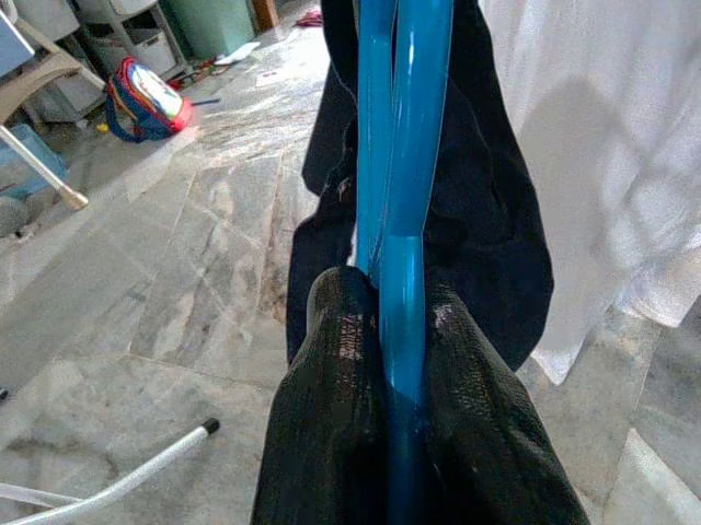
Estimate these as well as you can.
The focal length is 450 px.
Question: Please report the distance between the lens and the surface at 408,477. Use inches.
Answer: ~2.5 in

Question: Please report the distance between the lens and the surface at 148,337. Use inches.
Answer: ~42.8 in

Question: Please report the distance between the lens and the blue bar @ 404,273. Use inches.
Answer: ~2.8 in

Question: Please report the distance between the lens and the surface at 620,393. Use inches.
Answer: ~32.0 in

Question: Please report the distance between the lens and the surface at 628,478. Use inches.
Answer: ~28.4 in

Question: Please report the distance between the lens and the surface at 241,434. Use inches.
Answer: ~34.4 in

